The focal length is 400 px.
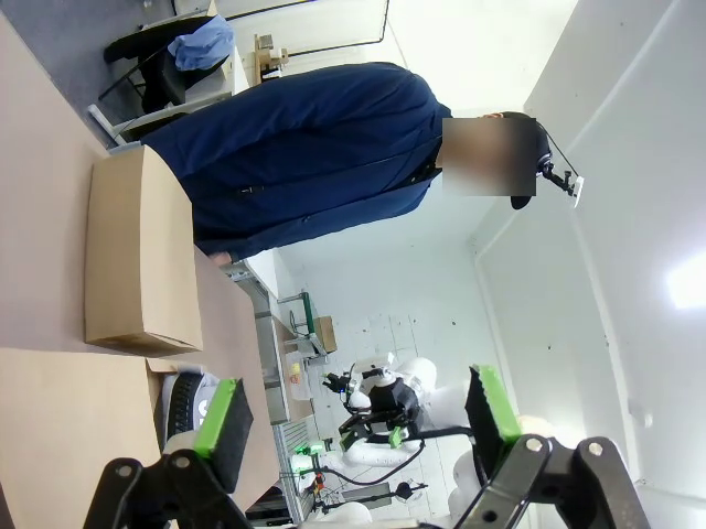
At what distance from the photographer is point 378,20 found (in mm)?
2205

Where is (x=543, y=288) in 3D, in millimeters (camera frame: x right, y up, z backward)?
(1425, -133, -2766)

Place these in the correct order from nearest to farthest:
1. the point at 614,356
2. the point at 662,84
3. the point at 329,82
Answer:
the point at 329,82 < the point at 662,84 < the point at 614,356

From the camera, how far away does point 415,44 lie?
233.3cm

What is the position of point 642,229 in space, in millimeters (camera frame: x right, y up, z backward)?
(1560, 219, -1755)

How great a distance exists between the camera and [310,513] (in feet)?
6.92

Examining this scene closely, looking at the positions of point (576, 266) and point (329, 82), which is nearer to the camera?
point (329, 82)

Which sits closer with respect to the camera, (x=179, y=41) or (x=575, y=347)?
(x=179, y=41)

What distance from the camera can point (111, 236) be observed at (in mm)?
406

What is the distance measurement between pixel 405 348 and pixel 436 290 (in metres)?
0.62

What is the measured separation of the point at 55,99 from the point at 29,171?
0.379 feet

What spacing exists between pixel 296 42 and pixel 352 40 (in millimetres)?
383

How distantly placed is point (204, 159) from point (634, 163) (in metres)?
2.12

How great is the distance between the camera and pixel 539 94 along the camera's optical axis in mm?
2537

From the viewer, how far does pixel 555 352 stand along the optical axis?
2.63 meters

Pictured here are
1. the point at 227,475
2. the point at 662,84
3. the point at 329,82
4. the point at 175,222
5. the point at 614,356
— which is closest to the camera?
the point at 227,475

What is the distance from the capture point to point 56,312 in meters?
0.34

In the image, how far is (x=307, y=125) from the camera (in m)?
0.74

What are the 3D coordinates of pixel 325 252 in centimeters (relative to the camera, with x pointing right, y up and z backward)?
(-25.3, 16.6, -378.9)

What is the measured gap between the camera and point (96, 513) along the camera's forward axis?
67 mm

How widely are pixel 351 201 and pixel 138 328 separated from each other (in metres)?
0.58

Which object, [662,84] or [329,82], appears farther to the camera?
[662,84]

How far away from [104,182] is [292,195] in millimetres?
445
